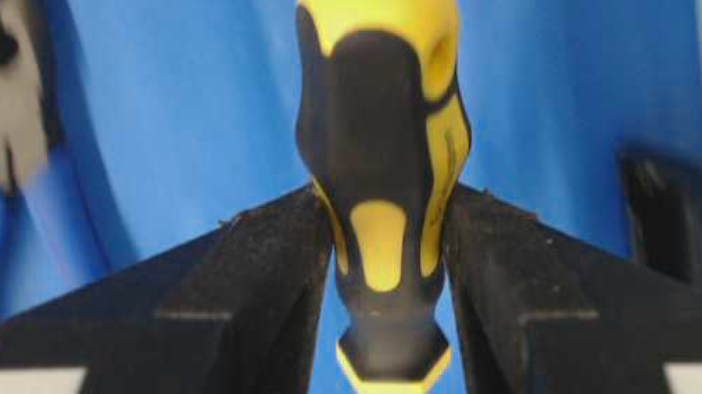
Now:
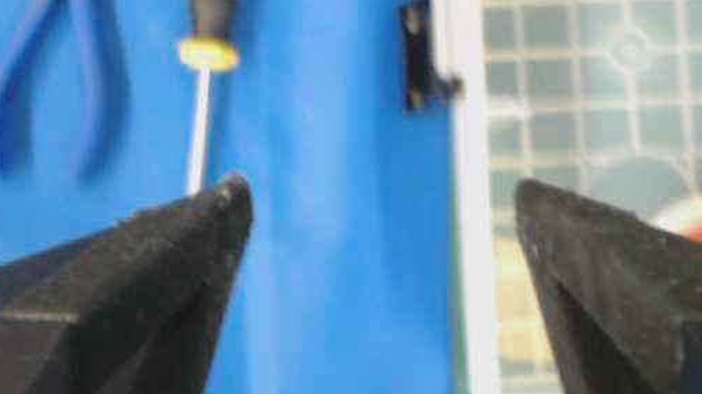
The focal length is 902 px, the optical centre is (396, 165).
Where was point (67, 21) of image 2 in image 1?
[36, 228]
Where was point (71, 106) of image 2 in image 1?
hidden
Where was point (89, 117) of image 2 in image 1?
hidden
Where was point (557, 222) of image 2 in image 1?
on the gripper
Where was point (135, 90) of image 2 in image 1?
hidden
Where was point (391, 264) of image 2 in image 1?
out of view
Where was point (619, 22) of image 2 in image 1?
out of view
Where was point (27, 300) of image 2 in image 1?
on the gripper
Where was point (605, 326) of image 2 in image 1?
on the gripper
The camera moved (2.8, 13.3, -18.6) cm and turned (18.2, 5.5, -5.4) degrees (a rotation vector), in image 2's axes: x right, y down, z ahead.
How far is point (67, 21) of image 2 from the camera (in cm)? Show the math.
In image 1: (36, 228)
Lens distortion: small
Without the rotation = (36, 228) rotated by (-18.2, -5.5, 5.4) degrees = (-120, 499)
Disparity in y = 499 − 21 = 478 px
Pixels from centre = 499 − 165 = 334 px
Depth = (focal length × move down − pixels from centre × move ahead) ÷ disparity = (902 × 13.3 − 334 × (-18.6)) ÷ 478 = (11996.6 − (-6212.4)) ÷ 478 = 18209 ÷ 478 = 38.1 cm
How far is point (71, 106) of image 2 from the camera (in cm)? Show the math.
In image 1: hidden, so can't triangulate
Depth ≈ 38.0 cm
